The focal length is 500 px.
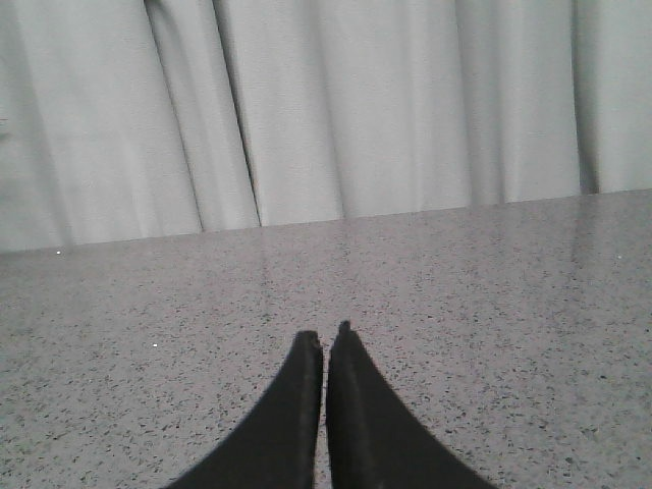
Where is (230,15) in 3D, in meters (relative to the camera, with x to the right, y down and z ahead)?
(-0.107, -0.233, 0.564)

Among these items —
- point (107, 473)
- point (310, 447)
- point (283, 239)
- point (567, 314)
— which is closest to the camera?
point (310, 447)

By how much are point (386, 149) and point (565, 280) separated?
28.1 centimetres

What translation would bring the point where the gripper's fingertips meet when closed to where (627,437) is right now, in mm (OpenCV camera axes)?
(141, 67, 121)

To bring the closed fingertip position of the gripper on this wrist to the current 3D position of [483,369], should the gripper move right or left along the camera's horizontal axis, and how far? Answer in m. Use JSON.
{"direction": "right", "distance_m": 0.093}

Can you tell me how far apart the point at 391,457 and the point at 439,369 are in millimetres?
250

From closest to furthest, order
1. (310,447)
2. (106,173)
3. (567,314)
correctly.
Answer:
(310,447), (567,314), (106,173)

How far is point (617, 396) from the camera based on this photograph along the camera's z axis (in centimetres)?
26.5

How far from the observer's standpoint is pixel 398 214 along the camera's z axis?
0.625 metres

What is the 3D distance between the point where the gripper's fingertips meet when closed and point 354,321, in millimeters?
259

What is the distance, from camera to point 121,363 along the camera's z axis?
0.350 meters

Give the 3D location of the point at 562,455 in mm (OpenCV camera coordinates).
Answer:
(108, 106, 231)

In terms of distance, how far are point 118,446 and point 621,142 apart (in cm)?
61.1

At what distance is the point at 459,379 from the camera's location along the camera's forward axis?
29.3cm

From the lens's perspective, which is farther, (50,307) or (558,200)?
(558,200)

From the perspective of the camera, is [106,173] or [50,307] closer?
[50,307]

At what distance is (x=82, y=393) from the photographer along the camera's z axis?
320 mm

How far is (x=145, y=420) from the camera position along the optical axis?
0.287m

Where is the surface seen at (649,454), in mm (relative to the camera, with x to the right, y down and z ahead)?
(144, 103, 226)

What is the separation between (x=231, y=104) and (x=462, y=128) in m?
0.273

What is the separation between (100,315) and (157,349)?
9.8 centimetres

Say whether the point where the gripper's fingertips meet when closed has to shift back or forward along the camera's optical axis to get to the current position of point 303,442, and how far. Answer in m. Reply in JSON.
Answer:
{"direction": "back", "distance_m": 0.046}

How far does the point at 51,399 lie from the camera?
31.7 centimetres

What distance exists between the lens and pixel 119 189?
24.45 inches

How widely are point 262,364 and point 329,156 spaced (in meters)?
0.337

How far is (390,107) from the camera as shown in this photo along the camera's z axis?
0.604 metres
